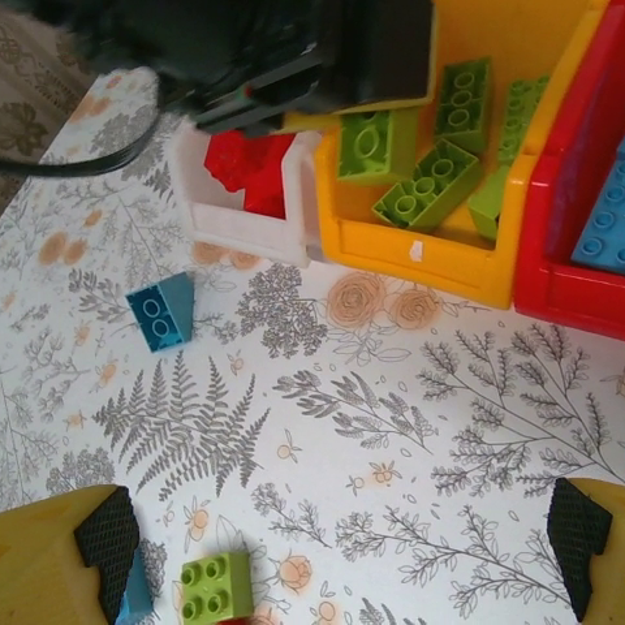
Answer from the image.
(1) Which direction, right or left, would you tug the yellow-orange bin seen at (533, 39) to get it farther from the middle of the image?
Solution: right
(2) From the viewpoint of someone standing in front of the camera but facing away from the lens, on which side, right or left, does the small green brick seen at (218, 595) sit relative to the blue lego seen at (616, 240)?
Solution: left
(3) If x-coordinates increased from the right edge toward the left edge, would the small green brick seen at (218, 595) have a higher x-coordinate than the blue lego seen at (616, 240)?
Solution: yes
